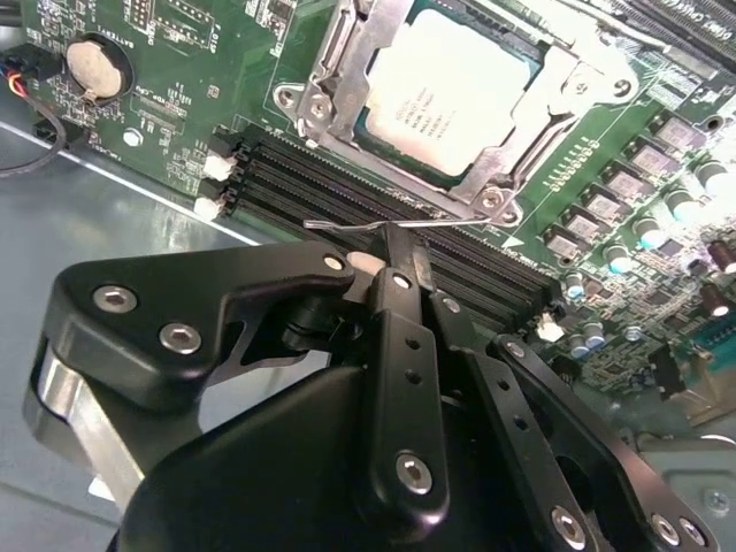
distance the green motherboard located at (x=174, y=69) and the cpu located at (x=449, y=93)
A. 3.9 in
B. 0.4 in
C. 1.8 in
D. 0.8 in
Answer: A.
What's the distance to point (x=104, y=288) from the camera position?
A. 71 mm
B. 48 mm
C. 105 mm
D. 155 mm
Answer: A.
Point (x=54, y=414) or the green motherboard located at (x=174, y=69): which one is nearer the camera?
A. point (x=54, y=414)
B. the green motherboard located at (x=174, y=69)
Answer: A.
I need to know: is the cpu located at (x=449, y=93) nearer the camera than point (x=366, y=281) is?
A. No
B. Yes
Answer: A.
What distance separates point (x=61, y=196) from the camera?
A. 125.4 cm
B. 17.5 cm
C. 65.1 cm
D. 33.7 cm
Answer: B.
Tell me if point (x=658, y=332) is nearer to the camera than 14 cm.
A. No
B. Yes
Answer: A.
